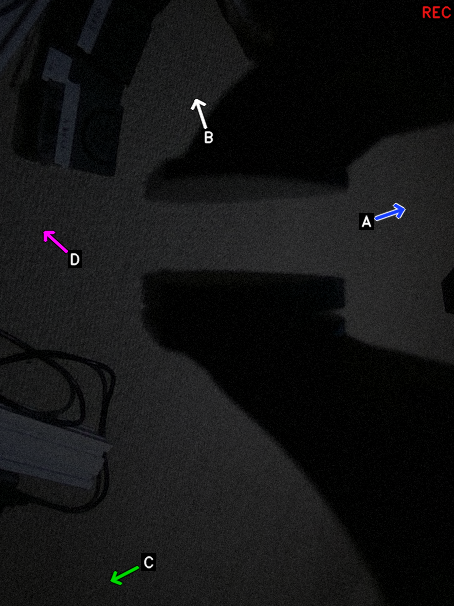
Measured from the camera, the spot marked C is 74.2 centimeters away.
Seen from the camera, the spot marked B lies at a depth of 67.7 centimeters.
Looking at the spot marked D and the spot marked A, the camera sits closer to the spot marked D.
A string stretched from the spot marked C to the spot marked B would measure 73.1 centimeters.
